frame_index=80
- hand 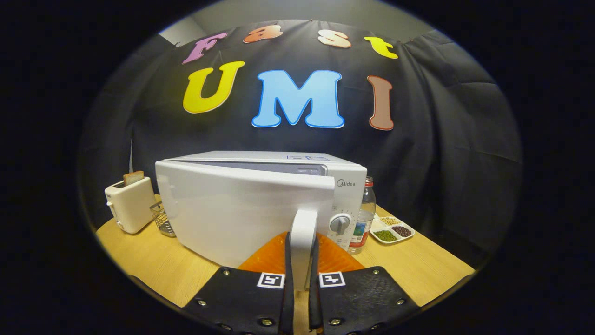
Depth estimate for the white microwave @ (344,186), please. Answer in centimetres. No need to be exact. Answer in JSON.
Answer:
{"answer_cm": 24}
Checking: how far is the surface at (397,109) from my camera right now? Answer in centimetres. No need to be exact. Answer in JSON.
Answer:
{"answer_cm": 53}
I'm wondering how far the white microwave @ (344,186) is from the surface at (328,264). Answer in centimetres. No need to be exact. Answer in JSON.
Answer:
{"answer_cm": 17}
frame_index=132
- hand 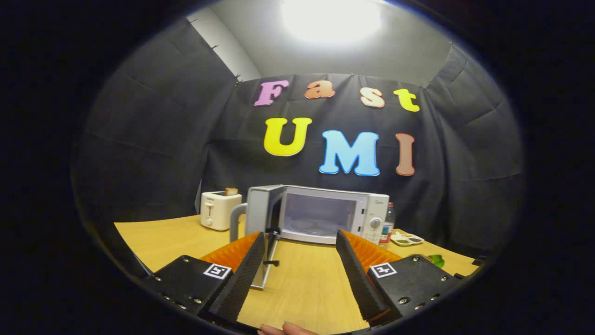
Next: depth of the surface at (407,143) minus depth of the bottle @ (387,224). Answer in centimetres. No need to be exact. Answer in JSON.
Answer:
{"answer_cm": 31}
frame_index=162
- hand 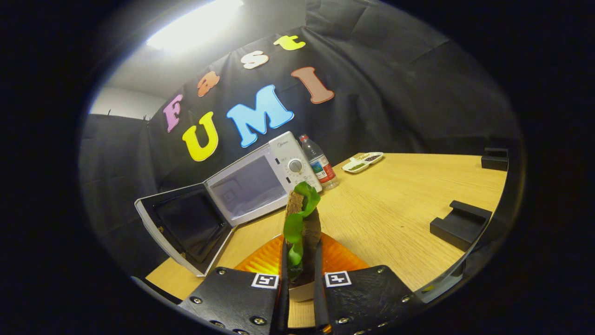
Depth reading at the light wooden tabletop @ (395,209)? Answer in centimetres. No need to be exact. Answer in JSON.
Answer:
{"answer_cm": 22}
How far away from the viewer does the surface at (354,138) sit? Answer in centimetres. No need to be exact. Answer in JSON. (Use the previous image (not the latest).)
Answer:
{"answer_cm": 83}
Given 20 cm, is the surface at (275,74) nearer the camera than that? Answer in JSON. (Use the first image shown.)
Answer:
{"answer": false}
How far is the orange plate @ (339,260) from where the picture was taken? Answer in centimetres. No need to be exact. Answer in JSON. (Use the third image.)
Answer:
{"answer_cm": 9}
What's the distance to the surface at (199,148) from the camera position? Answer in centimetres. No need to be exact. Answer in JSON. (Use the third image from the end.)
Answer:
{"answer_cm": 53}
